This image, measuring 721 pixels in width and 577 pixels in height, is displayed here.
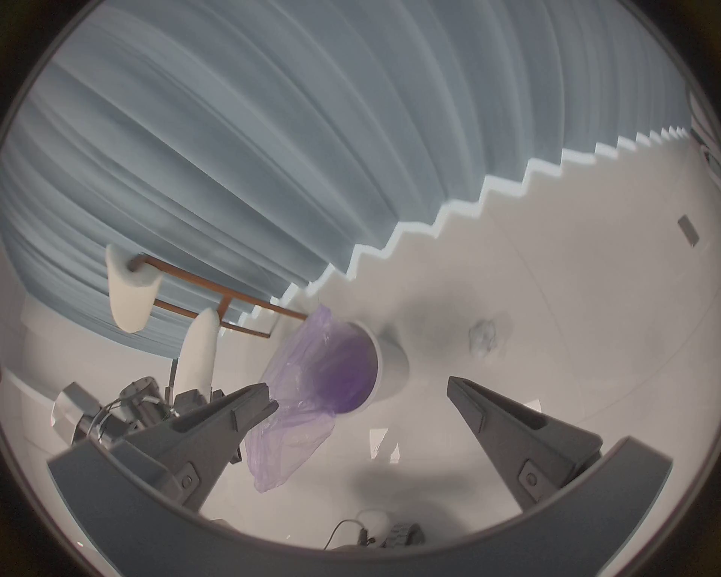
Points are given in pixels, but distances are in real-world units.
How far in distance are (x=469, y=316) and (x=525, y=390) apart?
25.3 centimetres

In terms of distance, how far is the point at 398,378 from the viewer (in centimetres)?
48.1

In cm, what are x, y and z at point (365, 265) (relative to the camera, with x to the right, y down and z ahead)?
(2.6, -10.1, 82.2)

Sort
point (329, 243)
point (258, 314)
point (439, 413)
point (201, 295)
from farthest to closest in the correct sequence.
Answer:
point (258, 314) → point (201, 295) → point (329, 243) → point (439, 413)

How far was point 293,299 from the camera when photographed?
1.019 metres

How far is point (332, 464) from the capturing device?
1.782 feet

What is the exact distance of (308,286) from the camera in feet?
3.065

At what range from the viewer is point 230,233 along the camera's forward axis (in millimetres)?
591

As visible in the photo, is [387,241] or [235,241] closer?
[235,241]

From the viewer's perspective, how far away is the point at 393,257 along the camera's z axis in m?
0.757

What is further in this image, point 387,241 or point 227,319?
point 227,319

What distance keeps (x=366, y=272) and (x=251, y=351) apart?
34.64 inches

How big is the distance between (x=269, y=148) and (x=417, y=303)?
650 mm

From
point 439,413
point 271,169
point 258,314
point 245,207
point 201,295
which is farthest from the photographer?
point 258,314

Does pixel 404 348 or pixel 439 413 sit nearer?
pixel 439 413

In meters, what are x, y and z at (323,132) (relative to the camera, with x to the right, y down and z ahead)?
(-0.102, -0.439, 0.448)

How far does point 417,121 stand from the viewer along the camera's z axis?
0.428 metres

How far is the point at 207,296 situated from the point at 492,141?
58.13 inches

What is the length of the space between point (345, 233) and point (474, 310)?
1.858ft

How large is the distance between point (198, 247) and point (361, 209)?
2.211 ft

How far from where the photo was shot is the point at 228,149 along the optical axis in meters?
0.401

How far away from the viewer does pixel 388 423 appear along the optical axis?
517mm

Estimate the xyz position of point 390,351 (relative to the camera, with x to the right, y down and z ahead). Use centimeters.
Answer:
(7.5, 15.3, 46.5)
